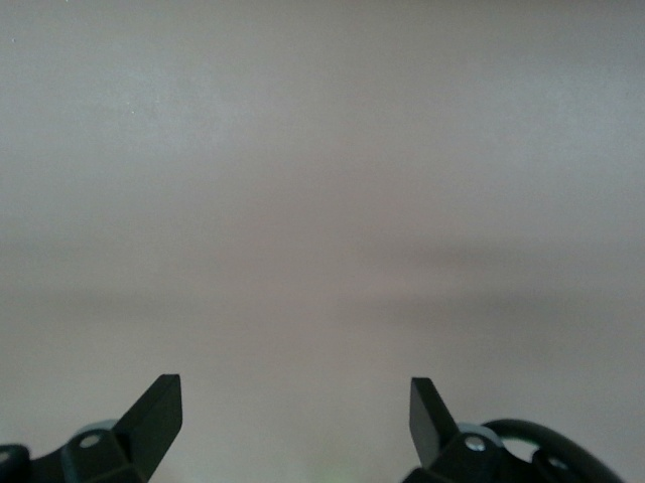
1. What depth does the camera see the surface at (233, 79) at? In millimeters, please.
528 millimeters
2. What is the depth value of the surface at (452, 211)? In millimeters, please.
556 millimeters
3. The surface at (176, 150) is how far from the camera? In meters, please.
0.548 meters
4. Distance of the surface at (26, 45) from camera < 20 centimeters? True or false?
False
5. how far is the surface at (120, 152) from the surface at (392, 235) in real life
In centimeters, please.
40.6 centimeters
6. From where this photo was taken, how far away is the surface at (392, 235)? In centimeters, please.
56.4 centimeters
